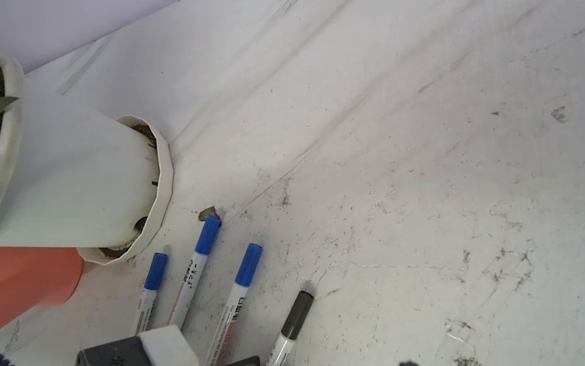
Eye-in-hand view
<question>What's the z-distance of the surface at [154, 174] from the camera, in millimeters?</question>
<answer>367 millimeters, roughly.</answer>
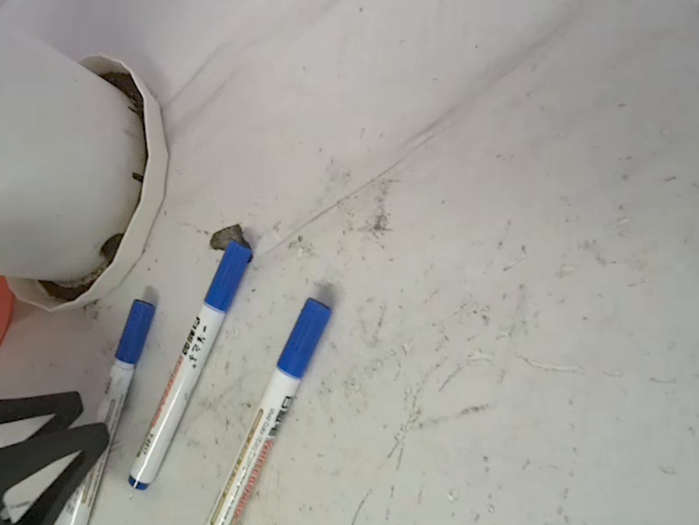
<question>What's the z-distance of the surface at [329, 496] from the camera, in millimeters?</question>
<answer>265 millimeters, roughly.</answer>
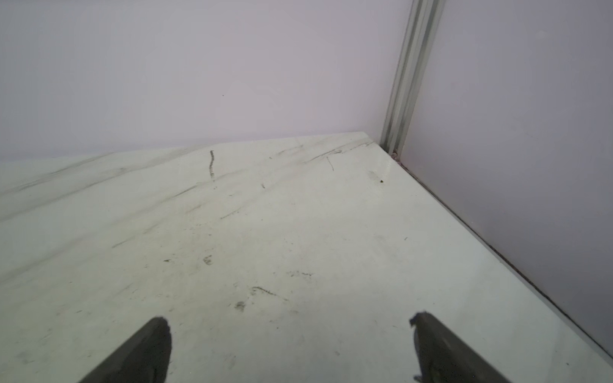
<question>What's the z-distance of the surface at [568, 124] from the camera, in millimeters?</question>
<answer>259 millimeters, roughly.</answer>
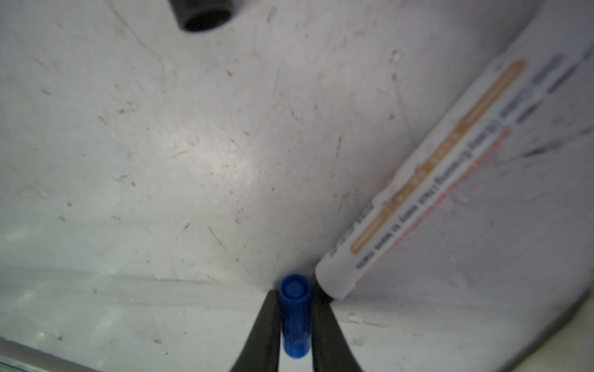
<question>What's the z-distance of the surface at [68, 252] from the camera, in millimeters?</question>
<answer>99 millimeters, roughly.</answer>
